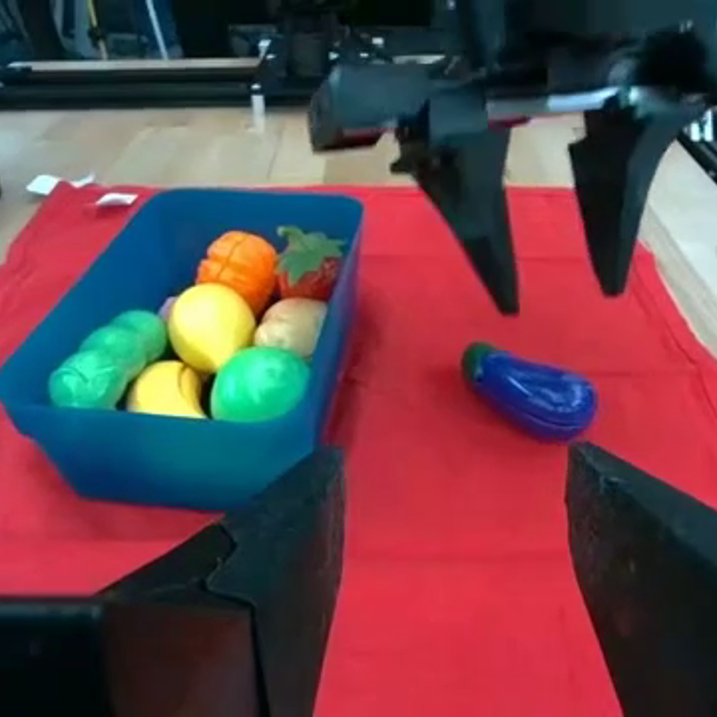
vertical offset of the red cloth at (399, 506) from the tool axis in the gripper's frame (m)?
down 0.095 m
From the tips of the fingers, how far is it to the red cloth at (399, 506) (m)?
approx. 0.171 m
